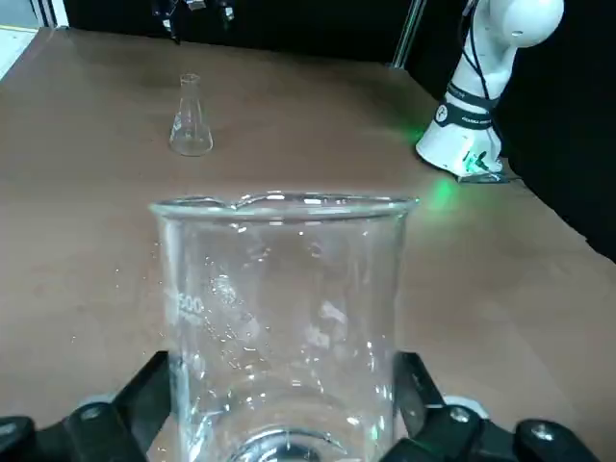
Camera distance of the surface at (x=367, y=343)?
0.198m
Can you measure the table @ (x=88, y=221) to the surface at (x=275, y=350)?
0.526m
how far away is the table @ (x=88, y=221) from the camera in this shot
0.578m
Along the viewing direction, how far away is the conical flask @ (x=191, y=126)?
0.739m
